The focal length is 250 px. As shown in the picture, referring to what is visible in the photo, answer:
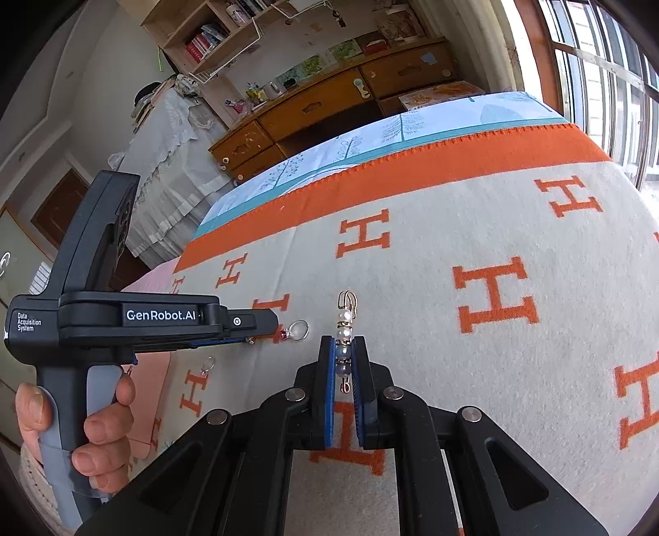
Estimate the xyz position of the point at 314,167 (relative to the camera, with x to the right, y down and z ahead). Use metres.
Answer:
(-0.033, -0.162, 0.339)

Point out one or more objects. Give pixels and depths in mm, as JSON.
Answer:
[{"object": "pearl earring", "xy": [344, 330], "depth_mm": 136}]

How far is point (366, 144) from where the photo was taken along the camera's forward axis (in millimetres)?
311

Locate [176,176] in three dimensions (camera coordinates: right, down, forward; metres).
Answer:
(-1.040, -0.663, 1.270)

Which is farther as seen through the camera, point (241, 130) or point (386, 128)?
point (241, 130)

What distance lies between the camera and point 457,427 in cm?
6.1

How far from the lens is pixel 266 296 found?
0.784ft

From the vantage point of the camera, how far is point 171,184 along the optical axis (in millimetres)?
1328

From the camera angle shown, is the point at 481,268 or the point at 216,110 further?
the point at 216,110

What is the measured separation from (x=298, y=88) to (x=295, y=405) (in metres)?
1.226

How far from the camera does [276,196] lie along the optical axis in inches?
13.57

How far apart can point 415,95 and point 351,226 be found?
767mm

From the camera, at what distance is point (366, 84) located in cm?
81.3

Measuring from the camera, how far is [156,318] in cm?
9.1

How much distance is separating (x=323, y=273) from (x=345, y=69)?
3.305ft

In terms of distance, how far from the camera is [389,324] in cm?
16.5

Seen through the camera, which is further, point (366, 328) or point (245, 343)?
point (245, 343)

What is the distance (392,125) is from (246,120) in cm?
110.2
